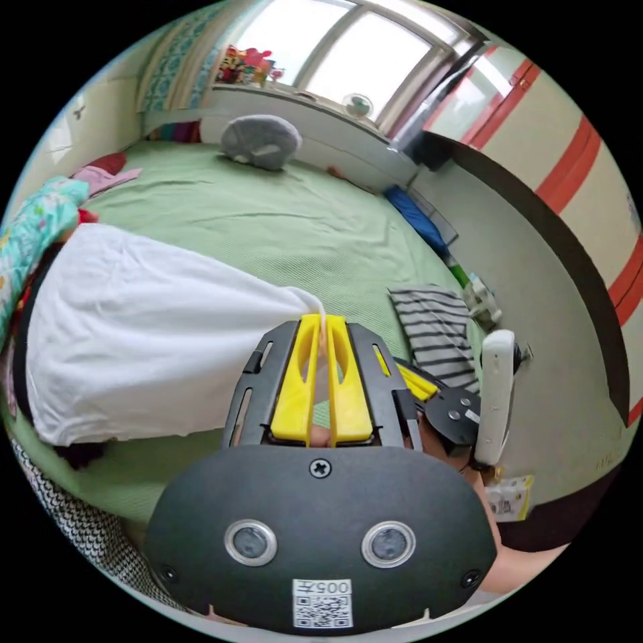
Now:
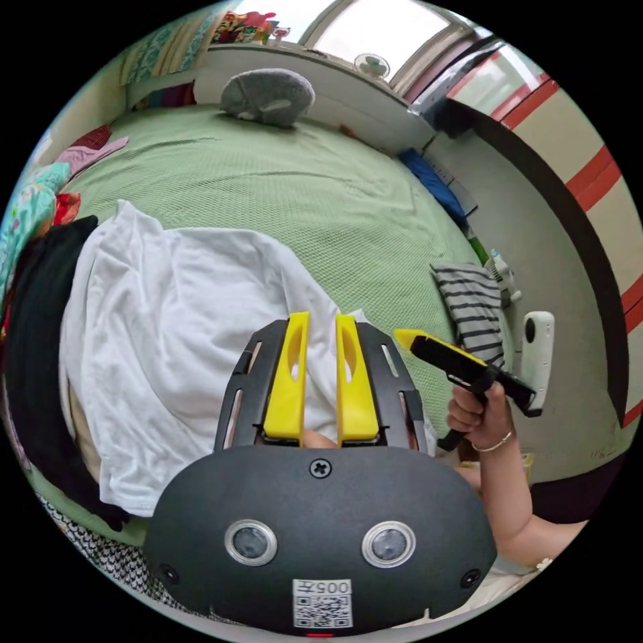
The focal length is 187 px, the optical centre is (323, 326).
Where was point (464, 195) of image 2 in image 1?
[445, 225]
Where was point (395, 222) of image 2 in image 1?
[358, 253]
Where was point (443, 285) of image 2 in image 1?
[397, 305]
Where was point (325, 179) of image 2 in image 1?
[297, 218]
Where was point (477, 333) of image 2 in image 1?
[431, 348]
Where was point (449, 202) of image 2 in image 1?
[428, 233]
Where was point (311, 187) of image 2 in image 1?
[282, 226]
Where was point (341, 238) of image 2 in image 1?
[298, 267]
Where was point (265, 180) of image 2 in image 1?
[244, 221]
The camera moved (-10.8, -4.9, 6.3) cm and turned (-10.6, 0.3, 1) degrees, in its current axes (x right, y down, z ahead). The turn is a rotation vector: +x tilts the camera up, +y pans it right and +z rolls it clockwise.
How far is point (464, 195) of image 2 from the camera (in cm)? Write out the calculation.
In image 1: (445, 225)
Lens distortion: too large to triangulate
Depth: about 96.0 cm
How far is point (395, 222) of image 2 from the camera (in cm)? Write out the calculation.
In image 1: (358, 253)
Lens distortion: too large to triangulate
Depth: about 50.4 cm
